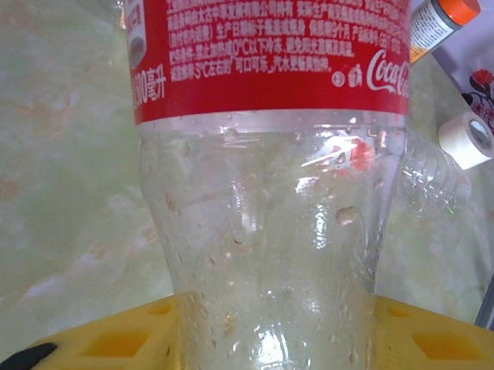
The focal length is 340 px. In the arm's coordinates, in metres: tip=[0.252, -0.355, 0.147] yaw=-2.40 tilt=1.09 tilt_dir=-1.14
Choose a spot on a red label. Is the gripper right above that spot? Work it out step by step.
Red label: pixel (219, 44)
Going straight down, the gripper lands at: (279, 290)
Gap right in the image ≈ -0.039 m
Gap up in the image ≈ 0.027 m
Image right, in the arm's axes = (cos(yaw), sin(yaw)) = (cos(-2.40), sin(-2.40)) = (-0.737, -0.675)
Image up, in the arm's axes = (-sin(yaw), cos(yaw)) = (0.675, -0.737)
Move = gap right * image right + gap up * image up = -0.039 * (-0.737, -0.675) + 0.027 * (0.675, -0.737) = (0.047, 0.006) m
Target = tip + move = (0.252, -0.355) + (0.047, 0.006) = (0.299, -0.349) m
Length of the move = sqrt(0.047^2 + 0.006^2) = 0.047 m
Lined up (within 0.02 m)? 0.047 >= 0.02, so no
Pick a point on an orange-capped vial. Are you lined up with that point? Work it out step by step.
Orange-capped vial: pixel (451, 7)
Going straight down, the gripper lands at: (279, 290)
Gap right in the image ≈ 0.223 m
Gap up in the image ≈ 0.323 m
Image right, in the arm's axes = (cos(yaw), sin(yaw)) = (cos(-2.40), sin(-2.40)) = (-0.737, -0.675)
Image up, in the arm's axes = (-sin(yaw), cos(yaw)) = (0.675, -0.737)
Move = gap right * image right + gap up * image up = 0.223 * (-0.737, -0.675) + 0.323 * (0.675, -0.737) = (0.054, -0.389) m
Target = tip + move = (0.252, -0.355) + (0.054, -0.389) = (0.306, -0.744) m
Length of the move = sqrt(0.054^2 + (-0.389)^2) = 0.393 m
Lined up (within 0.02 m)? 0.393 >= 0.02, so no
